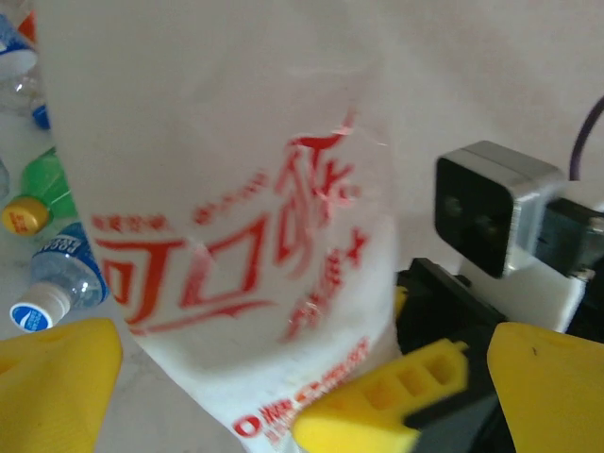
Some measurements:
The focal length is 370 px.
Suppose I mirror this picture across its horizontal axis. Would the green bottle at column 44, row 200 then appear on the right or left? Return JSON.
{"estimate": "left"}
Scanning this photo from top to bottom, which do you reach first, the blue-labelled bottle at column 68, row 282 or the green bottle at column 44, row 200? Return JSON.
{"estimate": "the green bottle"}
